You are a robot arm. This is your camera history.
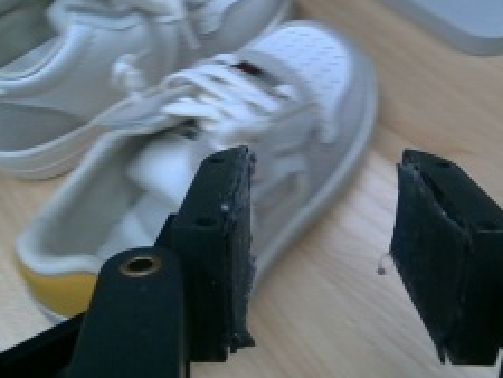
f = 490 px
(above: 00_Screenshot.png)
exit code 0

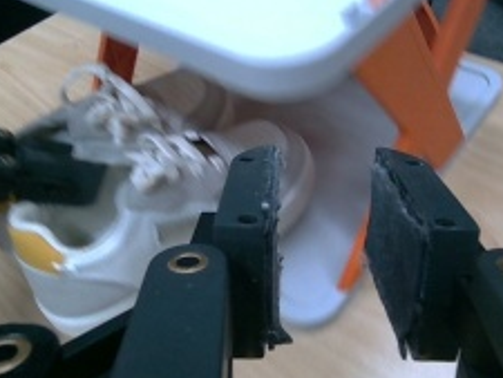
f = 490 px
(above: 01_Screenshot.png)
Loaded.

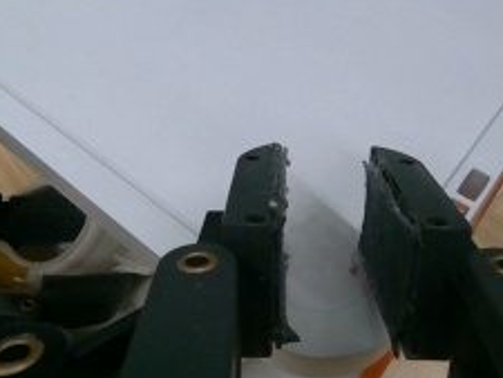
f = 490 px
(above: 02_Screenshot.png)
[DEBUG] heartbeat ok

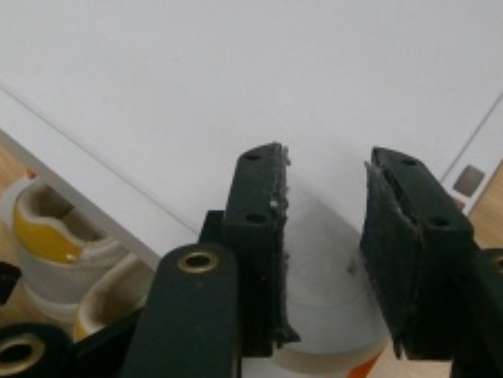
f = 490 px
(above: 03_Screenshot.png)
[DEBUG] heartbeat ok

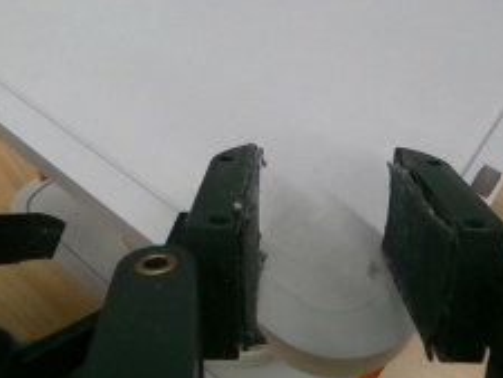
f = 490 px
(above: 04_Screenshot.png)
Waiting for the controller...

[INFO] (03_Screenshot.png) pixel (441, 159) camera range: 4.9 inches
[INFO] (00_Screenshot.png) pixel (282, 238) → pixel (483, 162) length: 3.7 inches
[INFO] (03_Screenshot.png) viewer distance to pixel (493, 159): 4.8 inches
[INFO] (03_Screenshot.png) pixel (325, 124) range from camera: 5.1 inches
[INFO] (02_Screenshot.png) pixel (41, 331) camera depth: 2.4 inches
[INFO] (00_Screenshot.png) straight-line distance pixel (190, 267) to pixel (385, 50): 7.8 inches
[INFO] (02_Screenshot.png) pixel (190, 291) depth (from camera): 2.5 inches
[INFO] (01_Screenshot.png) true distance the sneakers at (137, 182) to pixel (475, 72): 11.1 inches
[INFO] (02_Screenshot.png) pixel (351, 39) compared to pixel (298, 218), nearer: pixel (298, 218)
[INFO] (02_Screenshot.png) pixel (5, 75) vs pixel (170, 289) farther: pixel (5, 75)
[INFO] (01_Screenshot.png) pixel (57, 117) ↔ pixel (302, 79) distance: 6.4 inches
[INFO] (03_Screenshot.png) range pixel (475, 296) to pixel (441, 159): 2.6 inches
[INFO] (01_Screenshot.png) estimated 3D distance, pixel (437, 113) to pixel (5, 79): 15.7 inches
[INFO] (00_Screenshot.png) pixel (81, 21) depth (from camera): 7.1 inches
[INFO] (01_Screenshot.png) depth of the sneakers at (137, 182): 8.8 inches
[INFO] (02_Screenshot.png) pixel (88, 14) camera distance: 6.7 inches
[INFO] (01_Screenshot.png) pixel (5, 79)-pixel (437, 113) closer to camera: pixel (437, 113)
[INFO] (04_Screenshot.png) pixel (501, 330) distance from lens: 2.6 inches
